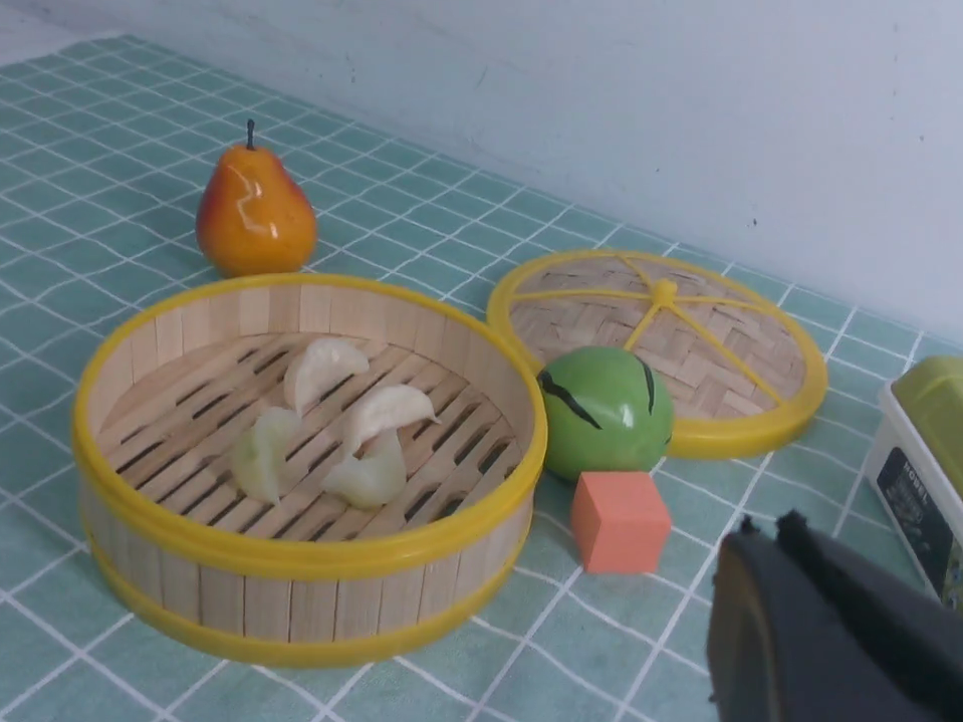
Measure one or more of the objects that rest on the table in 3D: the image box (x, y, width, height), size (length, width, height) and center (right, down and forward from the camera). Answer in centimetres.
- bamboo steamer basket: [73, 273, 473, 394]; [21.9, 19.7, 8.0]; [-7.9, 4.6, 44.8] cm
- orange cube: [571, 472, 101, 101]; [3.9, 3.5, 3.4]; [6.7, 8.4, 46.6] cm

